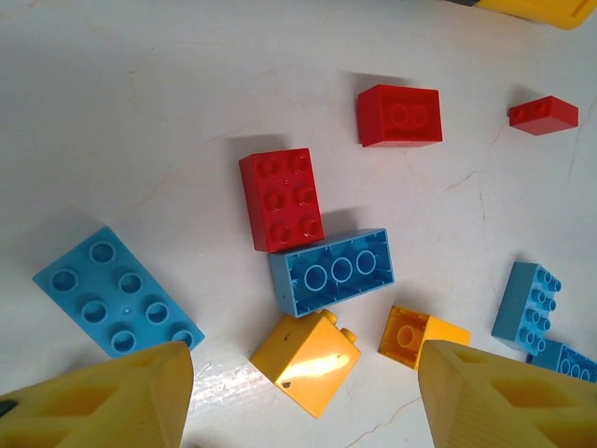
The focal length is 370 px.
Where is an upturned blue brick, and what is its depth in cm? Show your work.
Pixel: (333, 271)
Opposite edges: (274, 289), (390, 256)
Apparent size = √((390 - 274)² + (289 - 256)²) = 121 px
Actual size ≈ 6.7 cm
Depth = focal length × actual size / apparent size = 370 × 6.7 / 121 = 20.5 cm
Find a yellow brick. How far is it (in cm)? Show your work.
Pixel: (306, 362)
Opposite edges: (276, 327), (342, 382)
Apparent size = √((342 - 276)² + (382 - 327)²) = 86 px
Actual size ≈ 4.2 cm
Depth = focal length × actual size / apparent size = 370 × 4.2 / 86 = 18.1 cm
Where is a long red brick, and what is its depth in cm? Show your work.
Pixel: (282, 199)
Opposite edges: (273, 151), (290, 248)
Apparent size = √((290 - 273)² + (248 - 151)²) = 98 px
Actual size ≈ 4.8 cm
Depth = focal length × actual size / apparent size = 370 × 4.8 / 98 = 18.1 cm
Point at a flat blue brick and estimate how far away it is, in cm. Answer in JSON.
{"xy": [117, 291], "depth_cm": 14.5}
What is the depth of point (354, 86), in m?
0.223
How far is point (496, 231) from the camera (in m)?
0.284
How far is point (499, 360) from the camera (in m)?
0.077
